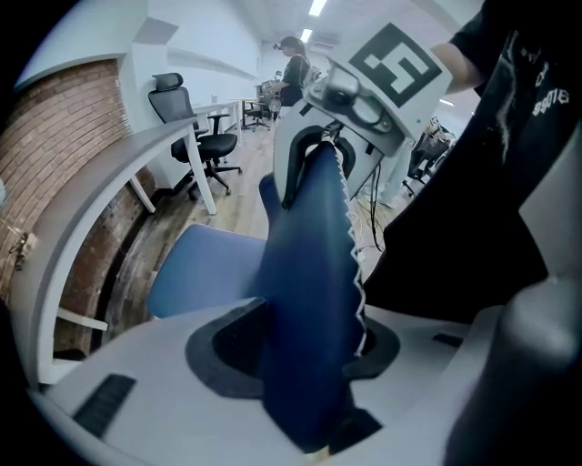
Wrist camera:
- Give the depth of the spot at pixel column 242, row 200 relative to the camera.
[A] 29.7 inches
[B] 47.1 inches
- [B]
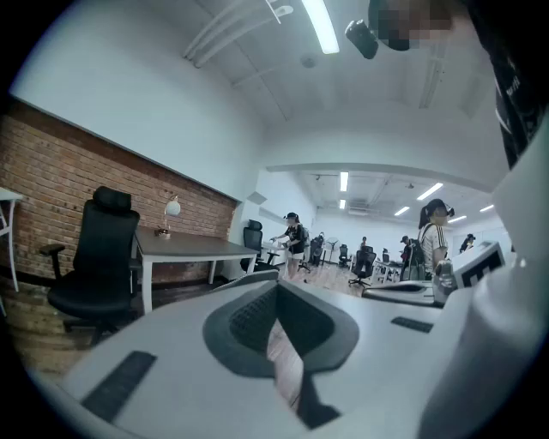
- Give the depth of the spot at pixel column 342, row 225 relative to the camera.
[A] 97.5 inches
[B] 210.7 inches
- [B]
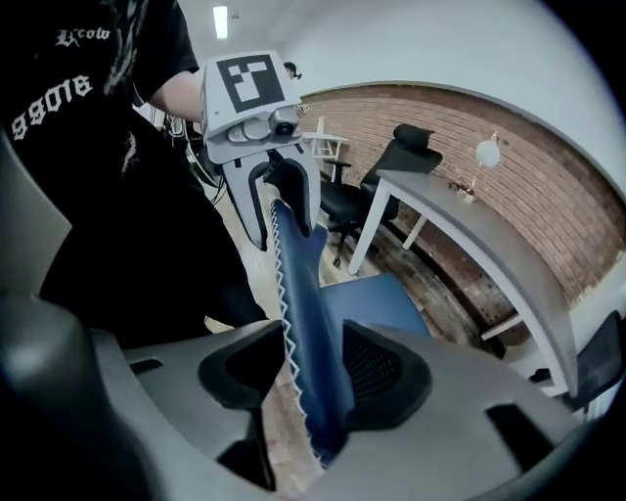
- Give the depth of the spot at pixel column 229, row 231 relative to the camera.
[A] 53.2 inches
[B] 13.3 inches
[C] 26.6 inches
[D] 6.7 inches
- [A]
